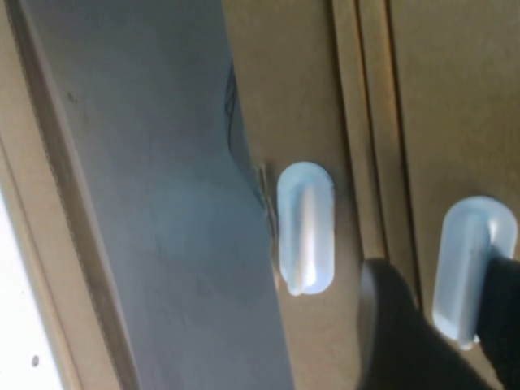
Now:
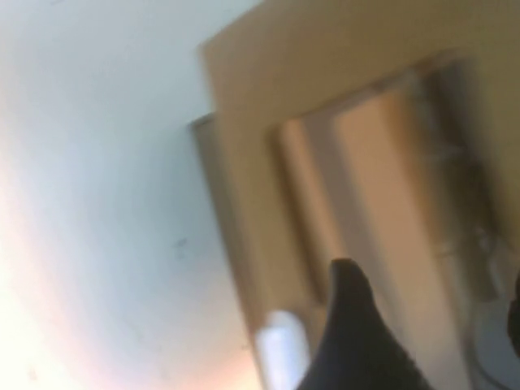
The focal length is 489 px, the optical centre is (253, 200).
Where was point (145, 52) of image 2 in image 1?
out of view
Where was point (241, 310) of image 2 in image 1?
[32, 290]
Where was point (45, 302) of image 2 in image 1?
out of view
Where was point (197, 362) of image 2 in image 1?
out of view
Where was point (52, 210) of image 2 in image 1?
out of view
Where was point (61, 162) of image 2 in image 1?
out of view
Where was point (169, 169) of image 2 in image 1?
out of view
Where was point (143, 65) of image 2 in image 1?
out of view
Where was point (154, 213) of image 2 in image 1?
out of view
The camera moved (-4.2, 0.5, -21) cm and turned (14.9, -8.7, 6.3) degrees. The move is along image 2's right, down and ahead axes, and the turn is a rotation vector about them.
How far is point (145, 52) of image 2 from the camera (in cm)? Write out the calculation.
Match in image 1: out of view, so can't triangulate
Depth ≈ 38.2 cm
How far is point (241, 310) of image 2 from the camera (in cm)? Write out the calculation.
Match in image 1: (32, 290)
Lens distortion: small
With the camera's turn undone = (32, 290) rotated by (-14.9, 8.7, -6.3) degrees = (119, 444)
Shift in y = 444 − 310 = 134 px
Pixels from centre = 444 − 200 = 244 px
Depth = (focal length × move down − pixels from centre × move ahead) ÷ shift = (489 × 0.5 − 244 × (-21)) ÷ 134 = (244.5 − (-5124)) ÷ 134 = 5368.5 ÷ 134 = 40.1 cm
